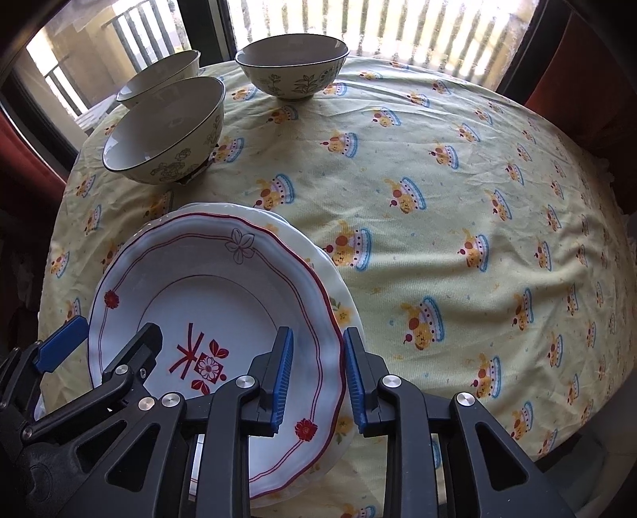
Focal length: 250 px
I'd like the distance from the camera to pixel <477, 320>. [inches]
6.7 inches.
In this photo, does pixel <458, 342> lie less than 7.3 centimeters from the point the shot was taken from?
No.
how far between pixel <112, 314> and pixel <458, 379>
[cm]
25.8 centimeters.
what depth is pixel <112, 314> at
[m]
0.120 meters.
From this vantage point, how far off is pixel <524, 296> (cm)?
17.4 centimeters.
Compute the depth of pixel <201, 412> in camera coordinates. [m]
0.062 meters.
